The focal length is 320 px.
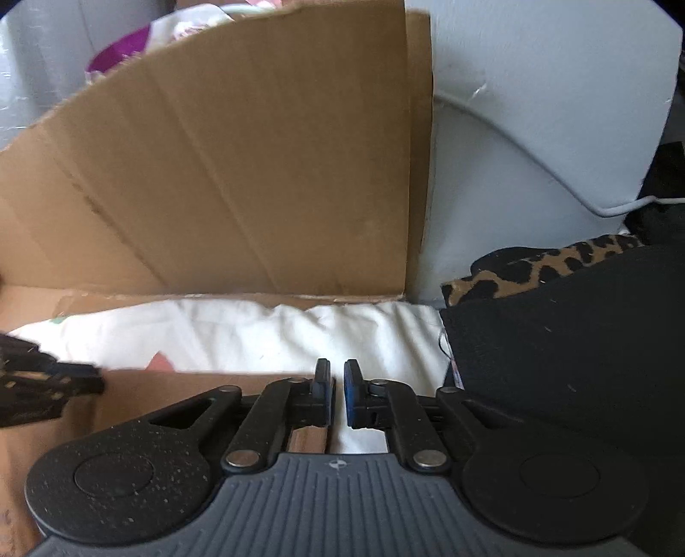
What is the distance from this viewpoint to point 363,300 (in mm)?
239

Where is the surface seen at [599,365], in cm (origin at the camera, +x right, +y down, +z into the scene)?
(10.6, 2.9, 9.5)

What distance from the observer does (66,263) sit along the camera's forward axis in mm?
264

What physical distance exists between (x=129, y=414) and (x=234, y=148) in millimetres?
196

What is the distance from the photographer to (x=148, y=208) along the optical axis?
181 millimetres

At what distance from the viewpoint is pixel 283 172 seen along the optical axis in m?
0.155

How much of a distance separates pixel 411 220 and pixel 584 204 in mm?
138

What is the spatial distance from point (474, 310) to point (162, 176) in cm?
18.9

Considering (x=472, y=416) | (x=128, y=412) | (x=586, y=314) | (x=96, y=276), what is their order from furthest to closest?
1. (x=96, y=276)
2. (x=128, y=412)
3. (x=586, y=314)
4. (x=472, y=416)

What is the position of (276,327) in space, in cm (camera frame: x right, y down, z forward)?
(-4.3, 2.3, 21.9)

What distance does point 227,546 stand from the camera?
34mm

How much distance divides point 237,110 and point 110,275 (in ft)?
0.792

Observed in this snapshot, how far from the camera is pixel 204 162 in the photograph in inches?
5.90

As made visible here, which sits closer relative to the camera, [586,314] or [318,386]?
[318,386]

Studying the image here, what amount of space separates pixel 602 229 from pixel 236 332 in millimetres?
294

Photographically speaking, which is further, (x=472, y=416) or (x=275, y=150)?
(x=275, y=150)

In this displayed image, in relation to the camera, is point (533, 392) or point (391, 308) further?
point (391, 308)

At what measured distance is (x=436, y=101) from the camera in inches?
5.42

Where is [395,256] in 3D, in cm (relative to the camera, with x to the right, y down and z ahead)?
(3.7, -2.4, 20.3)

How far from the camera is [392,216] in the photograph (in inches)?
6.88

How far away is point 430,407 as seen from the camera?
0.277 ft

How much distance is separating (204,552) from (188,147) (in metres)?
0.169

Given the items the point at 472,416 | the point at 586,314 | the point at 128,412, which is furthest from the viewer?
the point at 128,412
